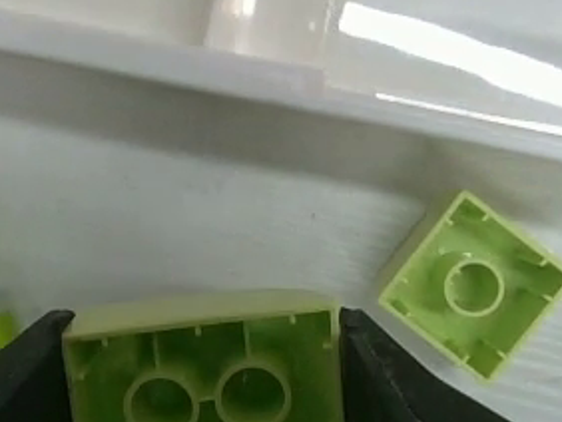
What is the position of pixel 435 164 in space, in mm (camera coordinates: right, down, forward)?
(38, -12, 197)

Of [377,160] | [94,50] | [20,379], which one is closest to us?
[20,379]

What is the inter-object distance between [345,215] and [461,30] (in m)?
0.053

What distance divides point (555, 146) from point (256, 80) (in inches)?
2.06

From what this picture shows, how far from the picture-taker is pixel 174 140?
0.648ft

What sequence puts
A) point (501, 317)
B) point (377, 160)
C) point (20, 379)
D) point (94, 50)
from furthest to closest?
point (377, 160) > point (501, 317) > point (94, 50) > point (20, 379)

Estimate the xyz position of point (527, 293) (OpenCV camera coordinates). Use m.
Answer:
(0.054, 0.018, 0.177)

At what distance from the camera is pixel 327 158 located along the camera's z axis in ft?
0.647

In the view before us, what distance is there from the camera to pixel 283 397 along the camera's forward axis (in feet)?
0.449

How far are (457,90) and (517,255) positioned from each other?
4.4 cm

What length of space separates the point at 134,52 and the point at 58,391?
5.8 centimetres

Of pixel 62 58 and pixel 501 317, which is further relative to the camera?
pixel 501 317

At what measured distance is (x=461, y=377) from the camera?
0.199m

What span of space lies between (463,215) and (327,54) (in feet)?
0.170

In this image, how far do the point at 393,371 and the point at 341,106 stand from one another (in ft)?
0.158

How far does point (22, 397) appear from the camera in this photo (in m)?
0.106

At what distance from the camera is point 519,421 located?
199 mm

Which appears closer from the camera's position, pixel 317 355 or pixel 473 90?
pixel 317 355

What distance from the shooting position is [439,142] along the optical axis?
197 millimetres

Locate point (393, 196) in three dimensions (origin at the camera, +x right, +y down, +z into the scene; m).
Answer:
(0.028, -0.004, 0.197)

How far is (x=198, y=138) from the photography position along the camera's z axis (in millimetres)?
197

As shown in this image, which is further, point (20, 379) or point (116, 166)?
point (116, 166)

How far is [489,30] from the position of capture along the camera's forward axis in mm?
194
